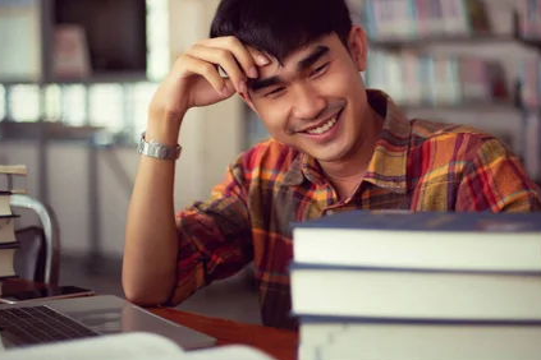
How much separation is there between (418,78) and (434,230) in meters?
3.98

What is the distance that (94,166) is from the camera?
20.7 ft

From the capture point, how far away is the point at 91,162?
6.33 m

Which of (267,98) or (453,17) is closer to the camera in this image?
(267,98)

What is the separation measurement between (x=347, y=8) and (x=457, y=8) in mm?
3096

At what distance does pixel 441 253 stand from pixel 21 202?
102 centimetres

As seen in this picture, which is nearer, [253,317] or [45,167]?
[253,317]

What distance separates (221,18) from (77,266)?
15.9 feet

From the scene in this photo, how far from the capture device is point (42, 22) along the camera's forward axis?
6.67 metres

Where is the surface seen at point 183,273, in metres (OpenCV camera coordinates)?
(-0.15, 0.17, 1.54)

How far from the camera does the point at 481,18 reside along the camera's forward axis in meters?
4.58

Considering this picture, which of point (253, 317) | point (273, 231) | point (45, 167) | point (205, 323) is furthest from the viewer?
point (45, 167)

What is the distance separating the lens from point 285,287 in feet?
5.07

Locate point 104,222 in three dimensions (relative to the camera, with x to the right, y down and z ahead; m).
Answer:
(-1.22, 0.31, 6.38)

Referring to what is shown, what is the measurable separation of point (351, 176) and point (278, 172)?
0.14 metres

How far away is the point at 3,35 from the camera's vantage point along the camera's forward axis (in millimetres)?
7152

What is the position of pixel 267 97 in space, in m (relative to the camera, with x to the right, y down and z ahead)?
(0.00, -0.14, 1.43)

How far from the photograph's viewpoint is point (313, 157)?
1.55 meters

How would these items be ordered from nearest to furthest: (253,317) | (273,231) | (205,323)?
1. (205,323)
2. (273,231)
3. (253,317)

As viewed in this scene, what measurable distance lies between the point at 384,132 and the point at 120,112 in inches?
214

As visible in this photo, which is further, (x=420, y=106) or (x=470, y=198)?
(x=420, y=106)

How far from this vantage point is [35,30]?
6.82m

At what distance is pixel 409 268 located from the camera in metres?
0.75
